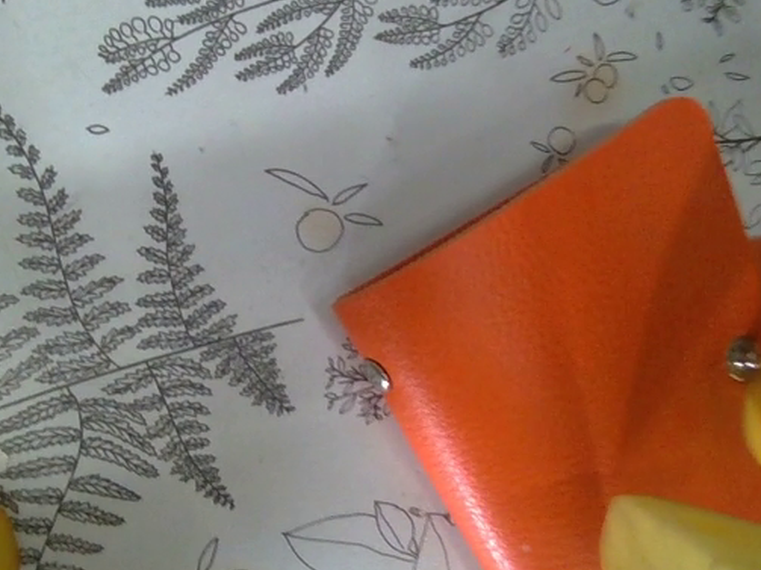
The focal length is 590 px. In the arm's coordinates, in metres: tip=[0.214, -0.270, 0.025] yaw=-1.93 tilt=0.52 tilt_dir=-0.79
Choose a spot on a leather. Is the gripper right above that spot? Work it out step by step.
Leather: pixel (551, 343)
Spot straight below the gripper: (291, 508)
Offset right in the picture ≈ 0.039 m
Offset up in the picture ≈ 0.030 m
Picture right, in the arm's axes = (cos(yaw), sin(yaw)) = (cos(-1.93), sin(-1.93)) = (-0.352, -0.936)
Picture up, in the arm's axes = (-sin(yaw), cos(yaw)) = (0.936, -0.352)
Move = offset right × picture right + offset up × picture up = 0.039 × (-0.352, -0.936) + 0.030 × (0.936, -0.352) = (0.014, -0.047) m
New position = tip + move = (0.214, -0.270) + (0.014, -0.047) = (0.228, -0.317) m
Length of the move = √(0.014² + (-0.047)²) = 0.049 m
Lined up (within 0.02 m)? 0.049 ≥ 0.02, so no
